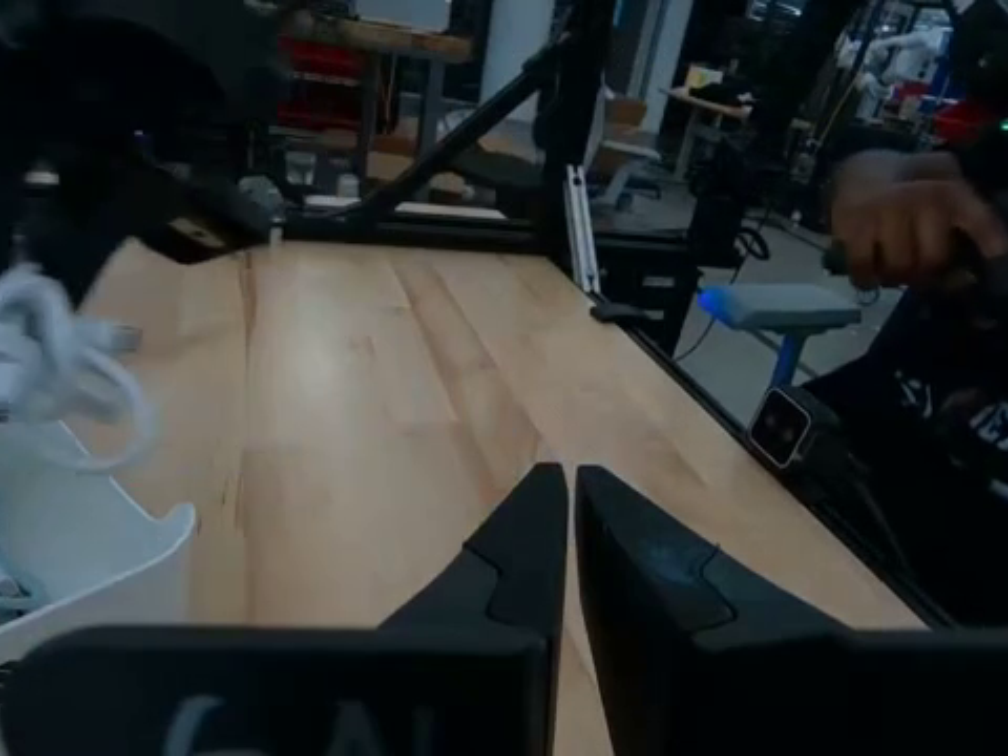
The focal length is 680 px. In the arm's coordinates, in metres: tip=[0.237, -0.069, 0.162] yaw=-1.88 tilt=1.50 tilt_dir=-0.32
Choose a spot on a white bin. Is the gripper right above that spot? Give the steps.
White bin: pixel (103, 555)
Where the gripper would land: below the picture
Gap right in the picture ~ -0.146 m
Gap up in the picture ~ 0.108 m
Picture right, in the arm's axes = (cos(yaw), sin(yaw)) = (cos(-1.88), sin(-1.88)) = (-0.304, -0.953)
Picture up, in the arm's axes = (-sin(yaw), cos(yaw)) = (0.953, -0.304)
Move = gap right * picture right + gap up * picture up = -0.146 * (-0.304, -0.953) + 0.108 * (0.953, -0.304) = (0.147, 0.106) m
Target = tip + move = (0.237, -0.069) + (0.147, 0.106) = (0.384, 0.037) m
Length of the move = sqrt(0.147**2 + 0.106**2) = 0.181 m
Lined up (within 0.02 m)? 0.181 >= 0.02, so no
